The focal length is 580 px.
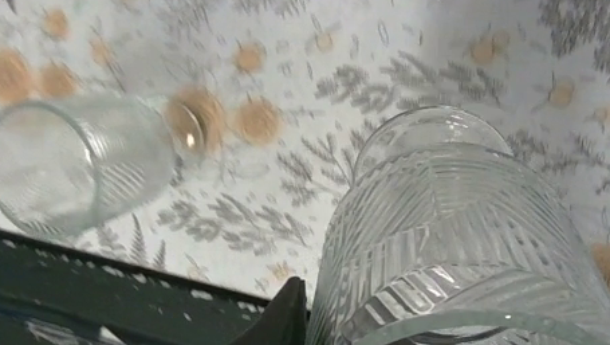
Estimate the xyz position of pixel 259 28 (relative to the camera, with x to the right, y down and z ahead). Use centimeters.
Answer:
(-2.6, -8.4, 35.2)

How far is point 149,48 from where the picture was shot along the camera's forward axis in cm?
37.7

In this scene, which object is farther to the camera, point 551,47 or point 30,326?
point 30,326

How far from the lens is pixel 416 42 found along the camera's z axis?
325 mm

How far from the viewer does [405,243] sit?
0.357 ft

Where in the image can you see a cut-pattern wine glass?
(453,226)

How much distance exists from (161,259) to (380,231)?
0.313m

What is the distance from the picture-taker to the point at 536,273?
100mm

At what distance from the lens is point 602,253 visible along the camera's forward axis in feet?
1.026

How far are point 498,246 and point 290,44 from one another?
26.2 cm

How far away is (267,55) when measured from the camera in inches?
13.92

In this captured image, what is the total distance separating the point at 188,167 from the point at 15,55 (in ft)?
0.481

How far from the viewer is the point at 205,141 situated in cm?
37.7

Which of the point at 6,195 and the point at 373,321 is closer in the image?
the point at 373,321

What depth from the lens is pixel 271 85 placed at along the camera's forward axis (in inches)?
14.03

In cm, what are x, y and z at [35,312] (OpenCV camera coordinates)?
(-20.8, 10.8, 44.8)

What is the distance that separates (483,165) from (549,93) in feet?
0.655

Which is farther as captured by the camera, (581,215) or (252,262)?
(252,262)
